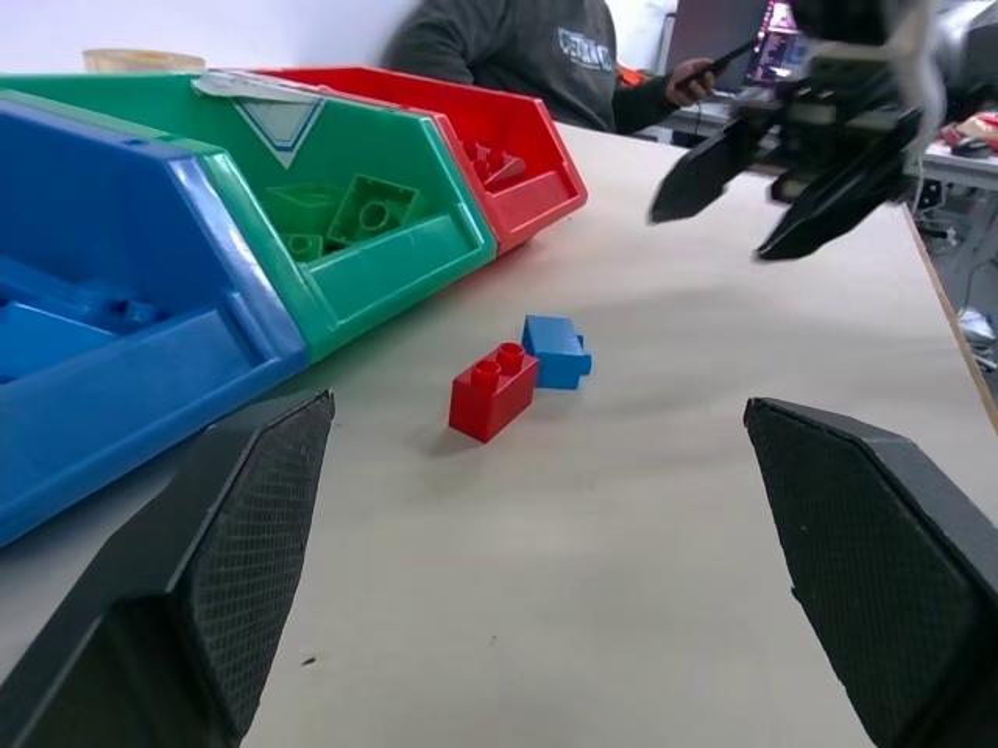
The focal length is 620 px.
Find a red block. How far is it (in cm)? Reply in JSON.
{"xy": [493, 390], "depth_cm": 21.0}
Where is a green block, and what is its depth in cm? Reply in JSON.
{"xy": [340, 295], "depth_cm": 21.5}
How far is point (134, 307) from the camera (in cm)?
19.6
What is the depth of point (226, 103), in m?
0.309
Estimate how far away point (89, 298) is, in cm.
20.8
